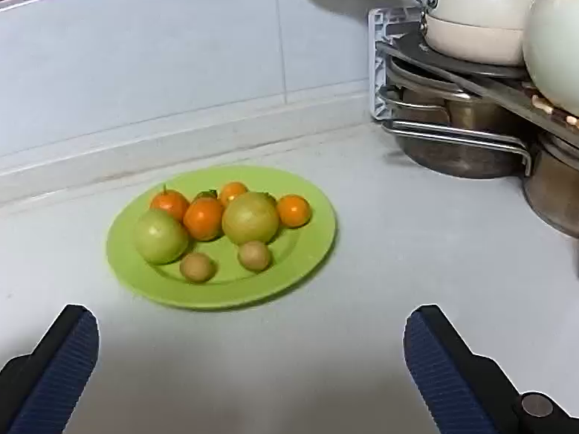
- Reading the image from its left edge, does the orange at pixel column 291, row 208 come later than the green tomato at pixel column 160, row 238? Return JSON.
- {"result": "yes"}
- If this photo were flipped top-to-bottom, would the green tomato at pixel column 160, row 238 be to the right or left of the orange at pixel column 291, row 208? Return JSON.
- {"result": "left"}
